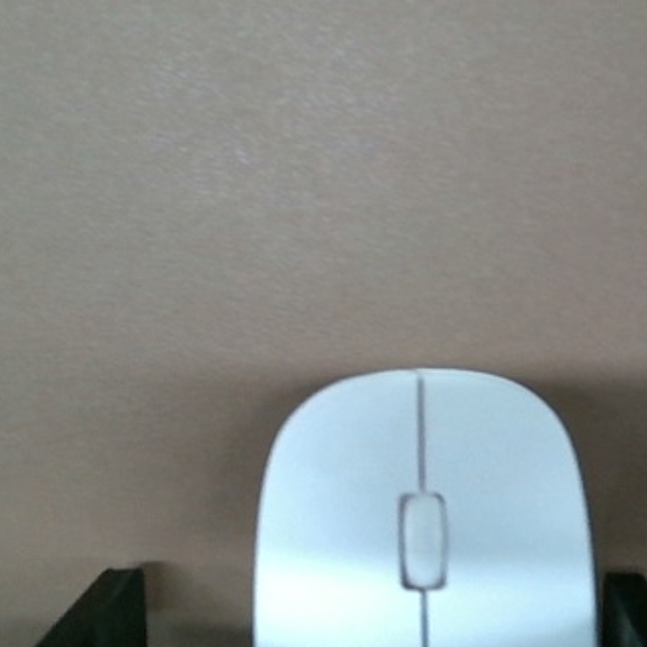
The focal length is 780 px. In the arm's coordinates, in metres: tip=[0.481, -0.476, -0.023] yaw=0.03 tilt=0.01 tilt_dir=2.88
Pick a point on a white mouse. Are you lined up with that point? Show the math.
White mouse: at (423, 579)
Spot straight below the gripper: (376, 590)
Gap right in the picture: about 0.011 m
Gap up in the picture: about 0.020 m
Picture right, in the arm's axes = (cos(yaw), sin(yaw)) = (cos(0.03), sin(0.03)) = (1.000, 0.030)
Picture up, in the arm's axes = (-sin(yaw), cos(yaw)) = (-0.030, 1.000)
Move = gap right * picture right + gap up * picture up = 0.011 * (1.000, 0.030) + 0.020 * (-0.030, 1.000) = (0.010, 0.020) m
New position = tip + move = (0.481, -0.476) + (0.010, 0.020) = (0.491, -0.456) m
Length of the move = sqrt(0.010^2 + 0.020^2) = 0.022 m
Lined up (within 0.02 m)? 0.022 >= 0.02, so no
